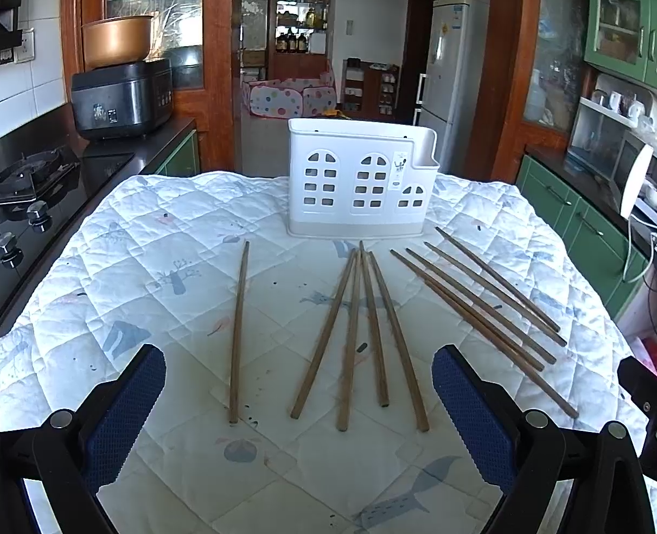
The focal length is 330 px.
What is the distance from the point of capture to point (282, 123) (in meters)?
3.60

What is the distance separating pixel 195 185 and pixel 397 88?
4.21 meters

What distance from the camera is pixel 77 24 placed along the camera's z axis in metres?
0.69

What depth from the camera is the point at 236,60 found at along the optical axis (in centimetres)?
102.3

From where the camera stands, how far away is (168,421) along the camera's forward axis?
0.22 meters

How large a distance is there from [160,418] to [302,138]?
313mm

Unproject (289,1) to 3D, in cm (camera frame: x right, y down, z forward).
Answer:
(-45.5, -376.2, 364.8)

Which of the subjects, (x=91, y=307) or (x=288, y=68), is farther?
(x=288, y=68)

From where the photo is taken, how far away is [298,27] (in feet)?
12.77

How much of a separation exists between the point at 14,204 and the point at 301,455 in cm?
74.9

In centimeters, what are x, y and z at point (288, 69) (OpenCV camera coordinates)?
(-51.6, -282.4, 417.5)

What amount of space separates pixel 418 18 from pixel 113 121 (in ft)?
13.19

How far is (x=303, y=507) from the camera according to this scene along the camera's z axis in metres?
0.18

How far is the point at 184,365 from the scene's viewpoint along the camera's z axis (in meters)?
0.27

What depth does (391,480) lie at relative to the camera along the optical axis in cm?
20.5

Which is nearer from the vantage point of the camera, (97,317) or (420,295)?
(97,317)

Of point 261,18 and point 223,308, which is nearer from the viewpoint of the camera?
point 223,308

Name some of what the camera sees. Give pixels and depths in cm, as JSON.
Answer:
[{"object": "white plastic utensil holder", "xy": [363, 185], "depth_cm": 39.8}, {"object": "rice cooker", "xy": [121, 99], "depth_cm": 70.0}, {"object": "white quilted table cover", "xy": [165, 250], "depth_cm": 38.4}]
